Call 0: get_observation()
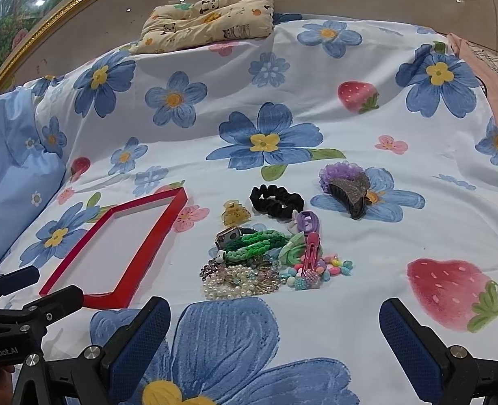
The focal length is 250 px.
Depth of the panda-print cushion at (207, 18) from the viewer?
61.8 cm
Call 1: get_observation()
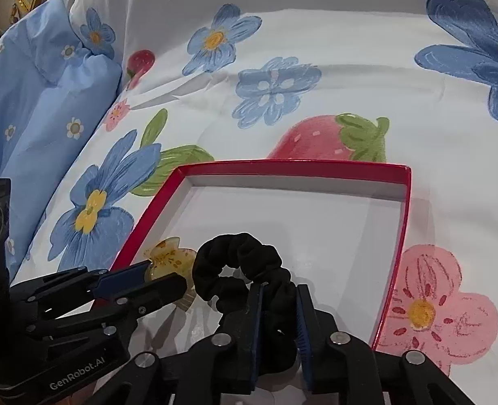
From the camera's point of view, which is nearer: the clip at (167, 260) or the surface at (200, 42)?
The clip at (167, 260)
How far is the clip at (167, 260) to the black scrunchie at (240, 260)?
6.8 cm
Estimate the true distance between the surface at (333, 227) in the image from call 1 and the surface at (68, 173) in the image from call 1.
57.2 cm
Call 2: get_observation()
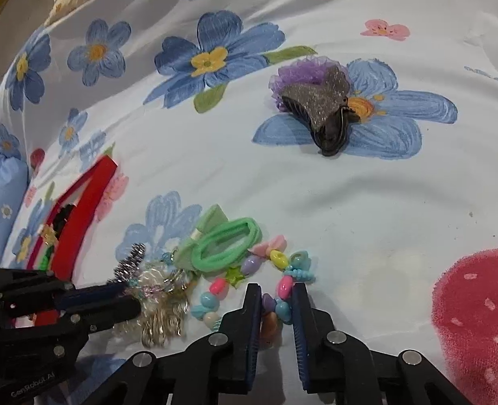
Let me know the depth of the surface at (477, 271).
7.9 cm
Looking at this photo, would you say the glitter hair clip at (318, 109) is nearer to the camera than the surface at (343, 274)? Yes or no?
No
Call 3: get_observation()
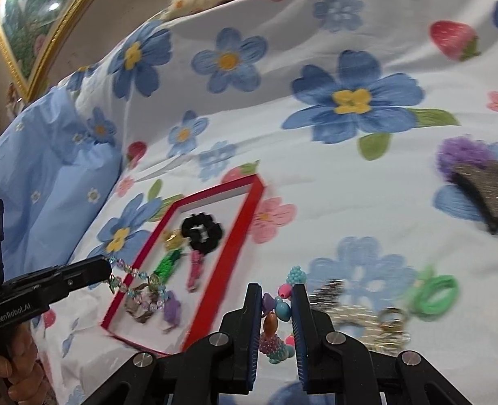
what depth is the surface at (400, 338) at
14.6 cm
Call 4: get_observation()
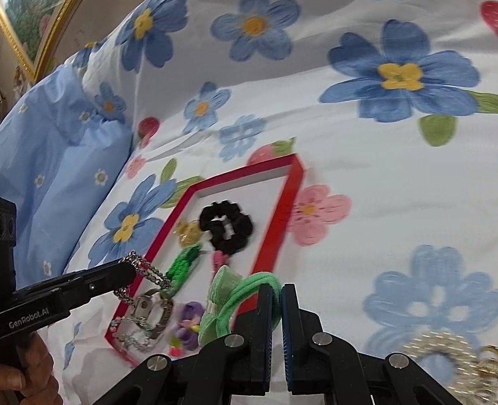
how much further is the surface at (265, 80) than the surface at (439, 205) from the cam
30.6 cm
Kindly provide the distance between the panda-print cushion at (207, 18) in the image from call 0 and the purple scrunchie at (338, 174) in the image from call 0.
63.8 cm
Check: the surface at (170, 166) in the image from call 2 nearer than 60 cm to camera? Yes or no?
Yes
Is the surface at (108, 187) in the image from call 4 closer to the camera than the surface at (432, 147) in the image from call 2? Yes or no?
No
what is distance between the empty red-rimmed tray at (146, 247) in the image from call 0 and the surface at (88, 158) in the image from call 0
64.2 cm
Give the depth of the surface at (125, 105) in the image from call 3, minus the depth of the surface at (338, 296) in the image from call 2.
57.2 cm
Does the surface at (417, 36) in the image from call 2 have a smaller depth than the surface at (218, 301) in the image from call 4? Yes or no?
No
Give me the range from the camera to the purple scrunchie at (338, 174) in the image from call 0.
40.2 cm
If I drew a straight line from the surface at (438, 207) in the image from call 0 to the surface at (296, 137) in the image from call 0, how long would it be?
39.2 cm
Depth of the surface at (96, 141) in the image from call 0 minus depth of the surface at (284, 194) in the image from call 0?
33.4 cm
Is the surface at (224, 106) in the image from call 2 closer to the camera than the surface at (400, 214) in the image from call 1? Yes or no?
No
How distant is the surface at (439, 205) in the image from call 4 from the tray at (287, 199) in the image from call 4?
15.8 cm
